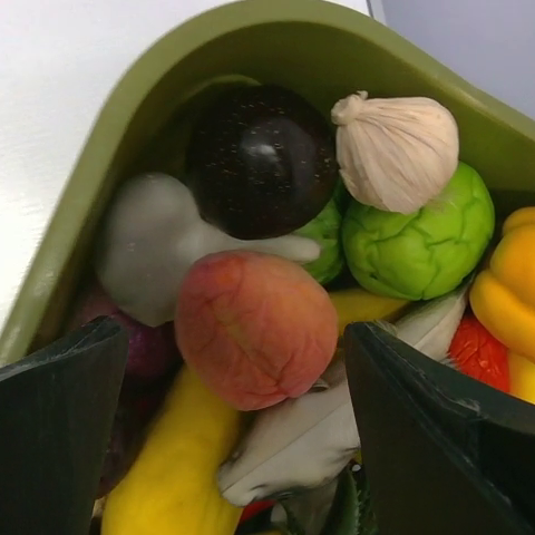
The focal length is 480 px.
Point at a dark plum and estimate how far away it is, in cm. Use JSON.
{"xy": [262, 162], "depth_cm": 18.1}
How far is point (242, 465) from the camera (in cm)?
19.1
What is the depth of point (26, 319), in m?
0.131
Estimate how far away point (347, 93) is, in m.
0.191
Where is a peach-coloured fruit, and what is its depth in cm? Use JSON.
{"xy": [254, 326], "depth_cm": 17.3}
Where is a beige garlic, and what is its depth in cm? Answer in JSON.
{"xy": [395, 146], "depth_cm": 16.8}
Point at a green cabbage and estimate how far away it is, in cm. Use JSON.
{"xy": [419, 229], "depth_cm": 20.5}
